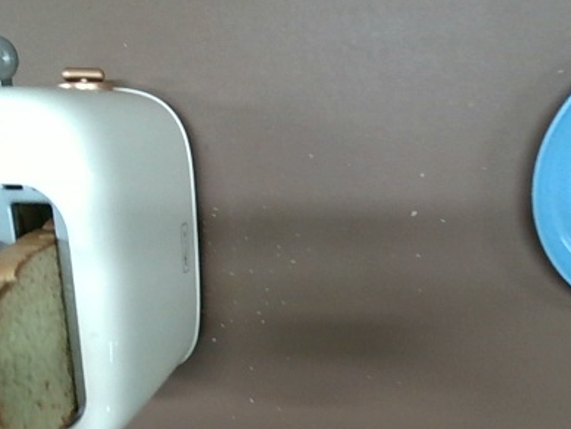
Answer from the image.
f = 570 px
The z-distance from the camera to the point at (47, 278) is 30.8 centimetres.
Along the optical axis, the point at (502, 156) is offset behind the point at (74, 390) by 9.0 centimetres.
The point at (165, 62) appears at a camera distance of 44.8 centimetres.
